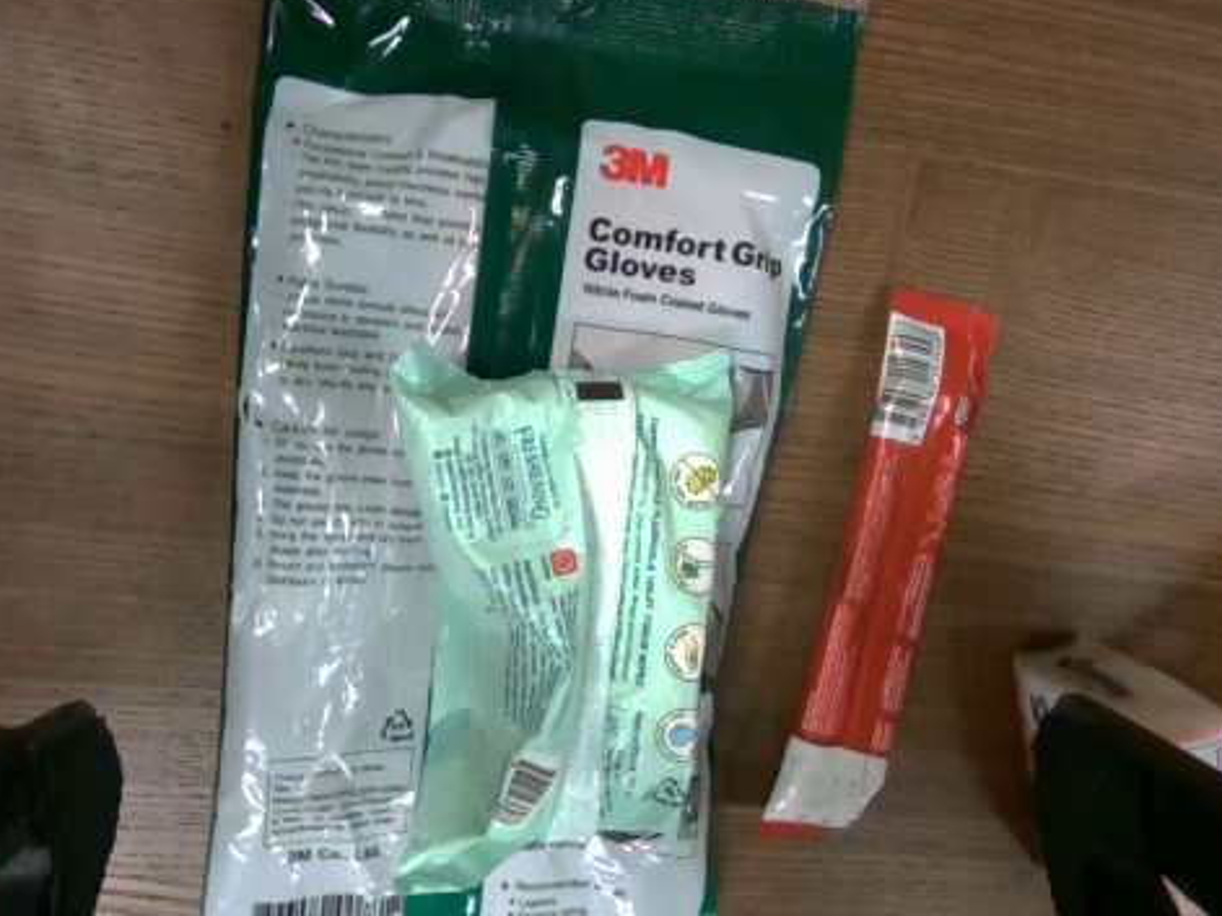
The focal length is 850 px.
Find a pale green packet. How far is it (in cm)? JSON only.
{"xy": [561, 458], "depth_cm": 18.0}
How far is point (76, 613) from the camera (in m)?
0.210
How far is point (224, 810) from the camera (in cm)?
19.6
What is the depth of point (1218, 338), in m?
0.239
